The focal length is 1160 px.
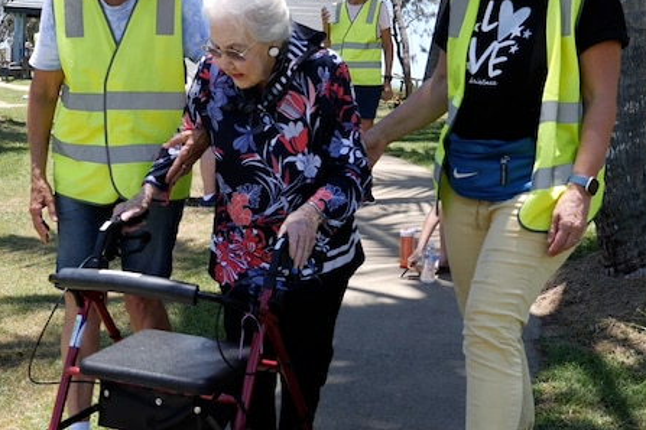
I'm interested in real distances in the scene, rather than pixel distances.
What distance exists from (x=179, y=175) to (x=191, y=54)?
501 millimetres

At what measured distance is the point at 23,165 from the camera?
1351 centimetres

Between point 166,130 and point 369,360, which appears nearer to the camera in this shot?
point 166,130

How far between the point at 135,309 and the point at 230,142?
0.91 meters

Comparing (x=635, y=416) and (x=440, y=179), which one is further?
(x=635, y=416)

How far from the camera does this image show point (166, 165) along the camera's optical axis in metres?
3.74

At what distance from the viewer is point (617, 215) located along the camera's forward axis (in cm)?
607

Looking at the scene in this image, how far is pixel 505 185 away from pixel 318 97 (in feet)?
2.04

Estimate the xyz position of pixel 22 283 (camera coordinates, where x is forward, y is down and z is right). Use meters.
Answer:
(7.83, 0.47, -2.04)

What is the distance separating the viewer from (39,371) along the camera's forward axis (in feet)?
17.9

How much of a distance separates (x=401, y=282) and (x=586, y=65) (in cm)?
389

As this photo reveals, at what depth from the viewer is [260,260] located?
3.57 meters

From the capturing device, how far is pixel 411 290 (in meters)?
6.94

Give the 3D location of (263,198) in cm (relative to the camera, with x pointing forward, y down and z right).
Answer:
(353, -5, -18)

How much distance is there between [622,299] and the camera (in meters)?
5.96

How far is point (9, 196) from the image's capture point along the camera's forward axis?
1176 centimetres

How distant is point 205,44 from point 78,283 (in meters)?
1.09

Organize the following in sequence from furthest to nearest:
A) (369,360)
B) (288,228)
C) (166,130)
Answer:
(369,360)
(166,130)
(288,228)

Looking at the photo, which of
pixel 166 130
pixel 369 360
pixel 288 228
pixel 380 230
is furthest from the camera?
pixel 380 230

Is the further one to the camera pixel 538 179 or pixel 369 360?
pixel 369 360

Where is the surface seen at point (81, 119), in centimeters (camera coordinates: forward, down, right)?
(401, -33, -84)

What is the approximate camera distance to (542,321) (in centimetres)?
607

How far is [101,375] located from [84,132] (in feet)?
3.78
